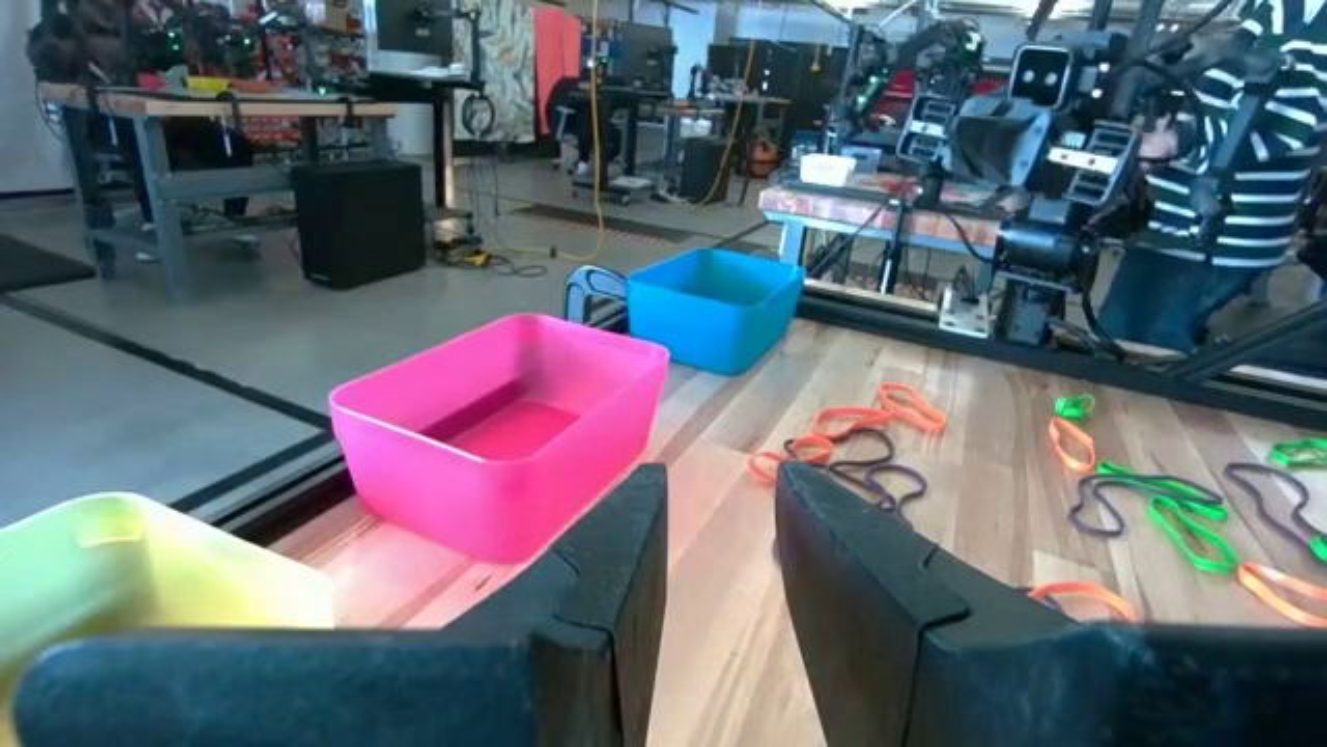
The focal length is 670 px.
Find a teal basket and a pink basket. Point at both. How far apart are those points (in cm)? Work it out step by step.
Teal basket: at (708, 320), depth ≈ 57.2 cm
Pink basket: at (490, 432), depth ≈ 45.5 cm
Difference in the image plane ≈ 17.7 cm
Depth difference = 57.2 - 45.5 = 11.7 cm
Straight-line distance = √(difference in the image plane² + depth difference²) = √(17.7² + 11.7²) = 21.2 cm
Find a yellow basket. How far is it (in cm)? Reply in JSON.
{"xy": [117, 567], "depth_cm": 25.1}
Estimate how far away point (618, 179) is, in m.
5.198
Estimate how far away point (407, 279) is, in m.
3.513
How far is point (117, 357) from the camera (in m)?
2.400
